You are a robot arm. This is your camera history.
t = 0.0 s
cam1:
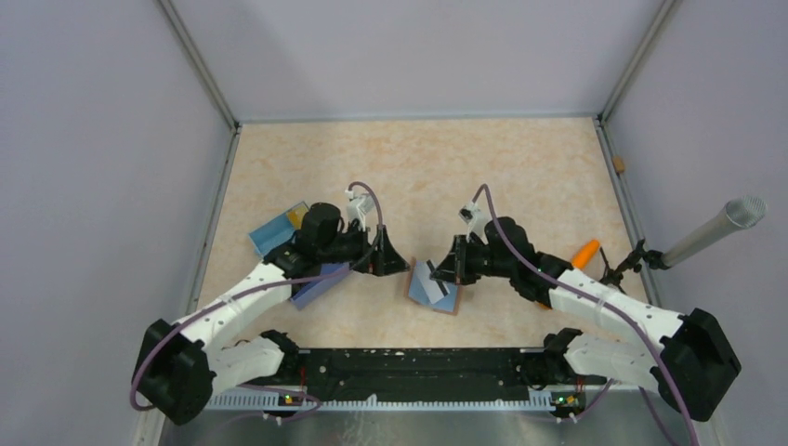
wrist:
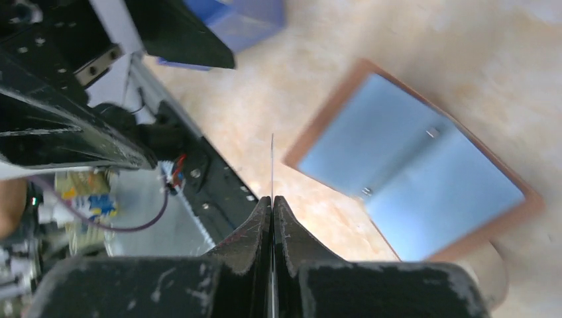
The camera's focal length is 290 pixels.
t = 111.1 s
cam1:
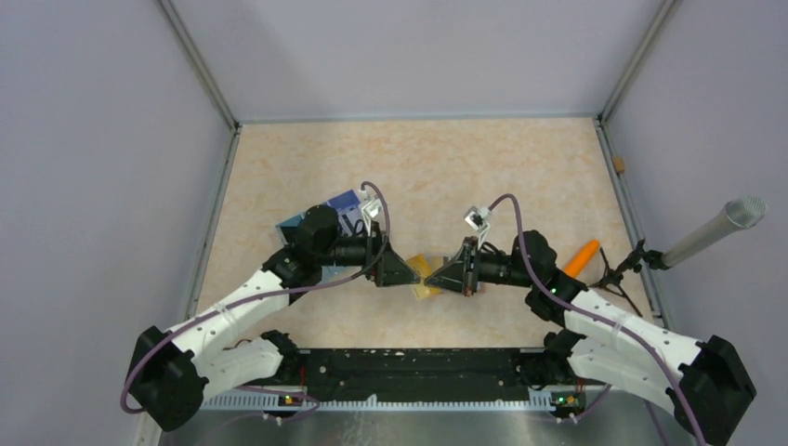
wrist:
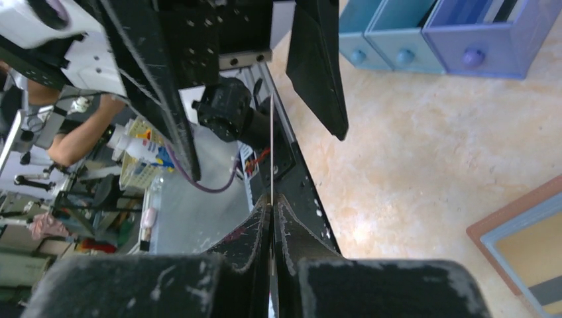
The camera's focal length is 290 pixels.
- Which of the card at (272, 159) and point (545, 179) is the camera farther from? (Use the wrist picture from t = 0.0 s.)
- the card at (272, 159)
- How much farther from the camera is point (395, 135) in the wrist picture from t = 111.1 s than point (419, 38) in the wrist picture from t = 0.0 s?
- 13.0cm
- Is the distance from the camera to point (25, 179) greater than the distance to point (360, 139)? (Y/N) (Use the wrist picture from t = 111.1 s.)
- Y
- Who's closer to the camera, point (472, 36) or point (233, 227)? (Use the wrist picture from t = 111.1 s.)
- point (472, 36)
